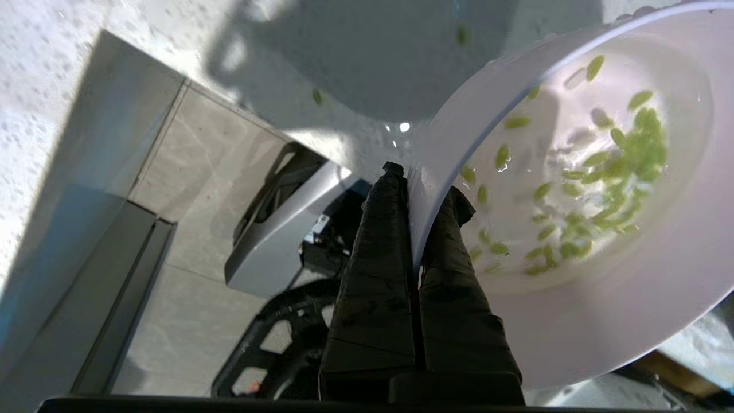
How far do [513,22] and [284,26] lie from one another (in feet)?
0.381

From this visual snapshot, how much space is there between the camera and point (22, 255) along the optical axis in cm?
22.4

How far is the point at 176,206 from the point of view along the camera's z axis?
46.64 inches

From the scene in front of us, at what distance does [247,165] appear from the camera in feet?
3.751

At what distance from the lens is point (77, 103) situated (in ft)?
0.585

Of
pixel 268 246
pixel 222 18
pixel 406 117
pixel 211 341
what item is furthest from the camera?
pixel 211 341

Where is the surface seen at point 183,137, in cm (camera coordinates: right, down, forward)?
(-52.1, -21.4, 105.2)

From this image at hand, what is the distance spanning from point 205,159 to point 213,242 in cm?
33.3

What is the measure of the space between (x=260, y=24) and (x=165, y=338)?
1.727m

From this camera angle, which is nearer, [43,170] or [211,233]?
[43,170]

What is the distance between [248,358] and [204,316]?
143.2 cm

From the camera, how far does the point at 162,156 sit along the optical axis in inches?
42.30

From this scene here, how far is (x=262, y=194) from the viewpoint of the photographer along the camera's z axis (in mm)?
1200

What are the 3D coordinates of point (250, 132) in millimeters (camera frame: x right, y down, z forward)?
(-337, -233, 1075)

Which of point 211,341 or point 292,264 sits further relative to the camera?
point 211,341

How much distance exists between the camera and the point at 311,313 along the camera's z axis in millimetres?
245

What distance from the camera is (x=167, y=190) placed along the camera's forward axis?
1144 mm
